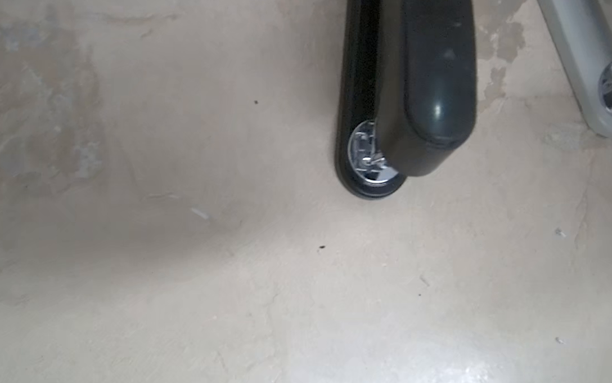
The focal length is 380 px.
### Need depth of the spot at pixel (436, 298) from the camera. Roughly is fine.
around 19 centimetres

### Which one is deeper in the image, the spot at pixel (599, 328) or the spot at pixel (396, 115)?
the spot at pixel (599, 328)

### Would the spot at pixel (183, 217) be more than 44 centimetres from the camera in this shot? Return a boolean.
false

### How far does the spot at pixel (396, 115) sit from the spot at pixel (599, 328)? Roughly is fine.
around 18 centimetres

### Checking: how far is the spot at pixel (436, 298) from the spot at pixel (76, 28)? Roughly is fine.
around 21 centimetres

